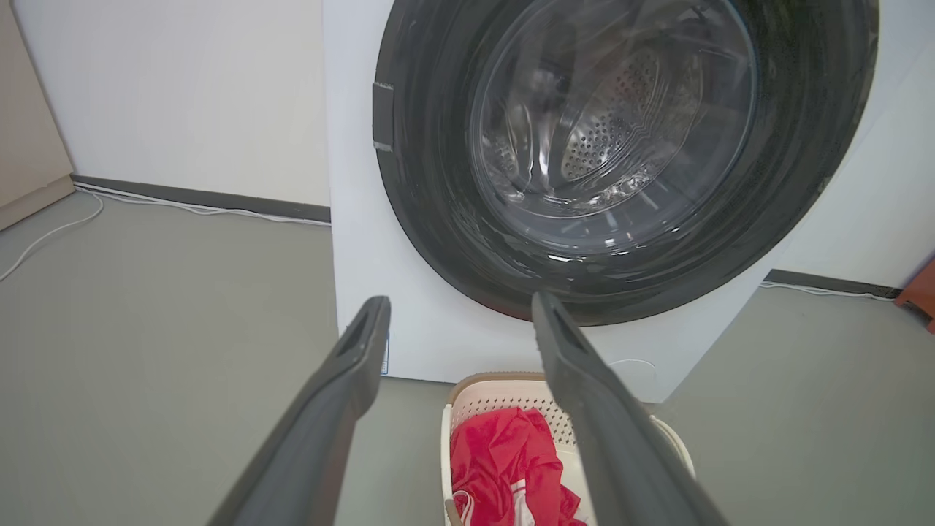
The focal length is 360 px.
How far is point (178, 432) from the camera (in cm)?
52.9
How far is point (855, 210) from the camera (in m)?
0.925
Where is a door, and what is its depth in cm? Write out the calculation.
Position in the image: (417, 190)
Endpoints: (380, 162), (839, 162)
Size in the image = 839 - 380 = 459 px
Actual size ~ 50.4 cm
Depth = focal length * actual size / size in the image = 360 * 50.4 / 459 = 39.5 cm
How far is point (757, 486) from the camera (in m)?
0.594
